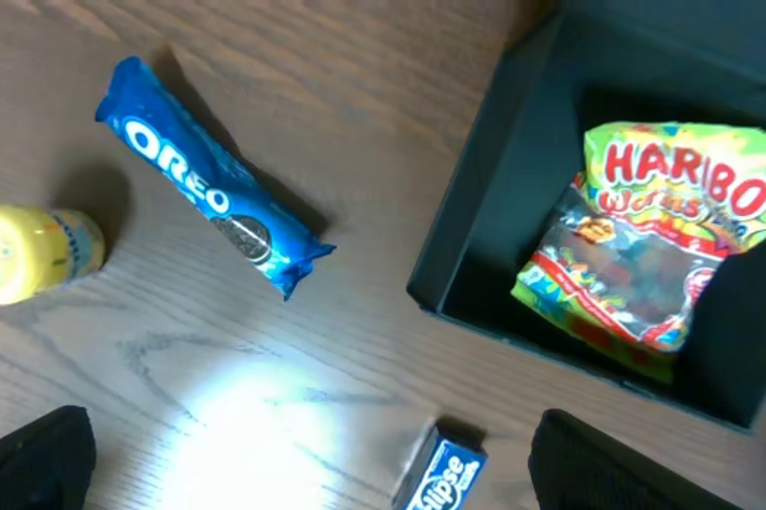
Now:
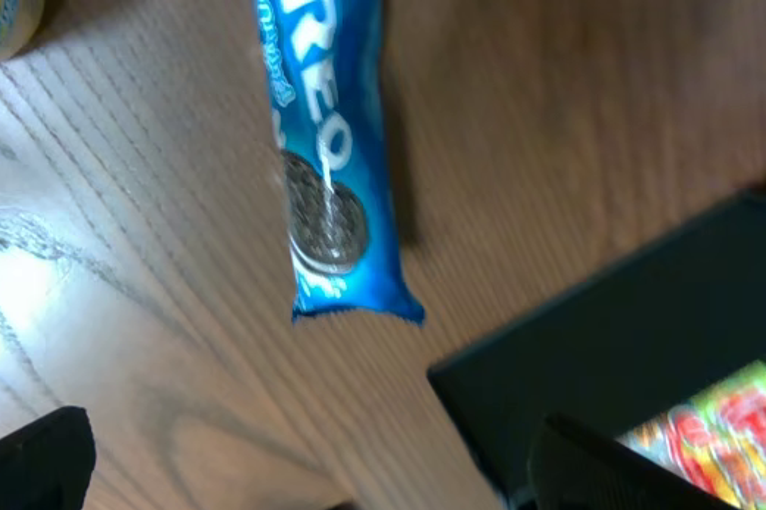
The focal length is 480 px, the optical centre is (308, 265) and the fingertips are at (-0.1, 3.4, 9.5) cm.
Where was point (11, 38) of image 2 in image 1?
[93, 253]
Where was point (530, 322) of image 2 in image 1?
[440, 220]
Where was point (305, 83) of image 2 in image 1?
[189, 187]
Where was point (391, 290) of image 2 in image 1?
[302, 246]
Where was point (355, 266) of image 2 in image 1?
[272, 246]
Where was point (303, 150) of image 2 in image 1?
[211, 213]
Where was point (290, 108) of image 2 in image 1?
[196, 201]
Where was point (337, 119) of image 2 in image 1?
[211, 191]
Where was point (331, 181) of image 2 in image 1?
[228, 216]
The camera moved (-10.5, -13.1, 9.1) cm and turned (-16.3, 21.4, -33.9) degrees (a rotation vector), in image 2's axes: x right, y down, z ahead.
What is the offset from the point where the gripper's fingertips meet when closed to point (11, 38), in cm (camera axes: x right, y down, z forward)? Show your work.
Match in image 1: (93, 253)
Lens distortion: small
Corrected for the turn = (93, 253) rotated by (16.3, -21.4, 33.9) degrees = (-93, -145)
Parallax in y = -145 - 38 = -183 px
Pixels from centre = -145 - 265 = -410 px
Depth = (focal length * move down - pixels from centre * move ahead) / parallax = (480 * (-13.1) - (-410) * 9.1) / (-183) = (-6288 - (-3731)) / (-183) = -2557 / (-183) = 14.0 cm
Right of the camera ≈ -8.8 cm
Down from the camera ≈ -6.7 cm
Offset = (right, down, depth) - fingertips = (-8.8, -6.7, 14.0) - (-0.1, 3.4, 9.5) = (-8.7, -10.1, 4.5) cm
Would the fingertips close on that exact spot? no
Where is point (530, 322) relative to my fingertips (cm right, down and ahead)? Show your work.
Match in image 1: (440, 220)
Lens distortion: small
Corrected for the turn = (440, 220) rotated by (16.3, -21.4, 33.9) degrees = (311, 118)
Parallax in x = 311 - 530 = -219 px
Pixels from centre = 311 - 308 = 3 px
Depth = (focal length * move right - pixels from centre * move ahead) / parallax = (480 * (-10.5) - 3 * 9.1) / (-219) = (-5040 - 27.3) / (-219) = -5067.3 / (-219) = 23.1 cm
Right of the camera = (x - centre x) * depth / focal length = (530 - 308) * 23.1 / 480 = 10.7 cm
Down from the camera = (y - centre y) * depth / focal length = (322 - 265) * 23.1 / 480 = 2.7 cm
Offset = (right, down, depth) - fingertips = (10.7, 2.7, 23.1) - (-0.1, 3.4, 9.5) = (10.8, -0.7, 13.6) cm
Would the fingertips close on that exact spot? no
